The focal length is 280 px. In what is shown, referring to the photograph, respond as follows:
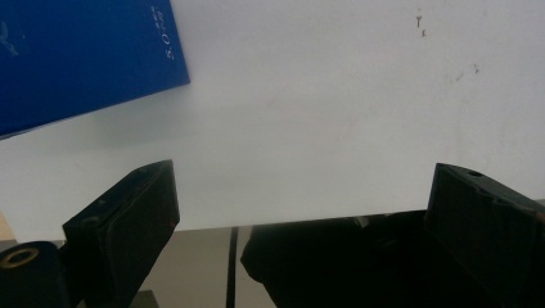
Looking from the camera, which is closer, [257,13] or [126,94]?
[126,94]

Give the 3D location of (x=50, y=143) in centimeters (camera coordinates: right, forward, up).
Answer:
(-20.5, 25.5, 1.0)

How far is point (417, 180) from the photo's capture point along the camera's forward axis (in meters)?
0.249

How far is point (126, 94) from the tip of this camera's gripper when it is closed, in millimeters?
94

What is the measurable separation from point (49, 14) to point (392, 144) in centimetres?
23.4

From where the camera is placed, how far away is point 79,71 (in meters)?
0.109

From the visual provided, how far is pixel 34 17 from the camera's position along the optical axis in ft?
0.300

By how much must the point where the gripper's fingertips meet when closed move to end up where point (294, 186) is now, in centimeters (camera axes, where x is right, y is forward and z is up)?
(1.1, 14.4, -2.3)

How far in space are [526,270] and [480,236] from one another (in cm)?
1.2

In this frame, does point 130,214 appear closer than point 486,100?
Yes

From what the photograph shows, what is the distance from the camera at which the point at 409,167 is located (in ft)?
0.806

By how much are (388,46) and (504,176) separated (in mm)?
157

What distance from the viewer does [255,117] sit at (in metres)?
0.237

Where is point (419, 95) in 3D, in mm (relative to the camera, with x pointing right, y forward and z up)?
(118, 224, 47)

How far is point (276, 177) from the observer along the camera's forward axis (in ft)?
0.838

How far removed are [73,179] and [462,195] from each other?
1.016 ft

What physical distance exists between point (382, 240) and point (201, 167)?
401 mm

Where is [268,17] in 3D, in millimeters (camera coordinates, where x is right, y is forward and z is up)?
(-4, 210, 104)

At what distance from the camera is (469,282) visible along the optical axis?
36.3 cm

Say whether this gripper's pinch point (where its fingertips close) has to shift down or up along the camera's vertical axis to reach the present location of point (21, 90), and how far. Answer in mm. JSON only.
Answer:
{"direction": "up", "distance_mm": 27}

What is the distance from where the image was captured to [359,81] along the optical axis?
22.3 cm

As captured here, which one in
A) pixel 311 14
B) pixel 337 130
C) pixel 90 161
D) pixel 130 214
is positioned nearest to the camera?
pixel 130 214

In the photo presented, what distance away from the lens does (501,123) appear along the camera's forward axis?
228 mm

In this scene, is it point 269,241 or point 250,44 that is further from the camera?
point 269,241

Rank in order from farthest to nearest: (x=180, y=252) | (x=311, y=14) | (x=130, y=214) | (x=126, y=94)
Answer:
(x=180, y=252) → (x=311, y=14) → (x=126, y=94) → (x=130, y=214)

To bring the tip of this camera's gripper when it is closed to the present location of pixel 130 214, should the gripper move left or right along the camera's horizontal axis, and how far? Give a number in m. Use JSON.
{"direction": "left", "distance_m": 0.044}

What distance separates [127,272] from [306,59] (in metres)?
0.194
